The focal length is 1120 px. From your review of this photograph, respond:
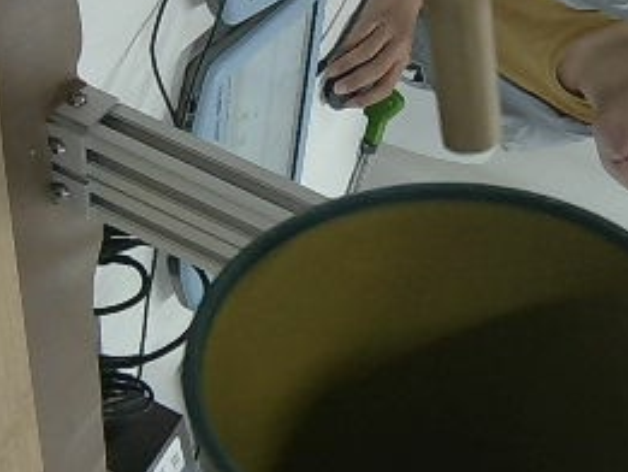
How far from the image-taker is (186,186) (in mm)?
547

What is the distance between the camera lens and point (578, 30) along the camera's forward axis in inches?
60.20

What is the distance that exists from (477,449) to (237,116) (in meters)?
0.818

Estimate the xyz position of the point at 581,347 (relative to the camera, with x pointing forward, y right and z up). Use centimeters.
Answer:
(19.5, 4.7, -2.0)

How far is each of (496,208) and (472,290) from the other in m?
0.018

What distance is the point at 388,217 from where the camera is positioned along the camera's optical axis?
0.195 metres

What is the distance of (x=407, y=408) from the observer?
21.8cm

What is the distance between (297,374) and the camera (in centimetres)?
20.7

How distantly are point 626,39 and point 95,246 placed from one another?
3.429 ft

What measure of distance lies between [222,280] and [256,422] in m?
0.034

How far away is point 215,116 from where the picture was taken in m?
0.962

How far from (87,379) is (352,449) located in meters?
0.560

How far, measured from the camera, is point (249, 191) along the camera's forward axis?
54.4 cm

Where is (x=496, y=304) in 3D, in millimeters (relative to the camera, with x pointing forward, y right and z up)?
(201, 33, -12)

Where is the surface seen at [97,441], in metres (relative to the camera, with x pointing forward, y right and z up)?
(0.823, -0.156, -0.149)

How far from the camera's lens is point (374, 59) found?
4.225 feet

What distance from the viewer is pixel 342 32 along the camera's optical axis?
4.047ft

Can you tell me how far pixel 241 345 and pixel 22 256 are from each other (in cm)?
43.0
